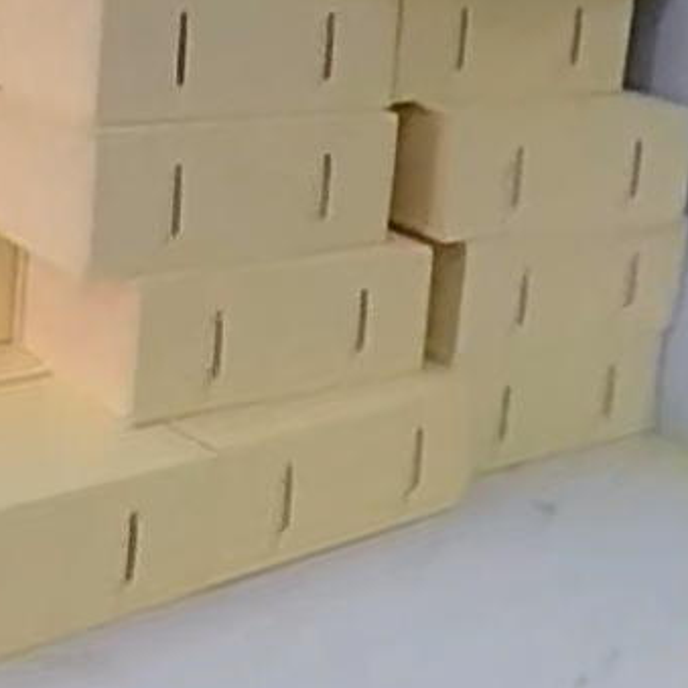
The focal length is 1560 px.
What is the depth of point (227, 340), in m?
0.682
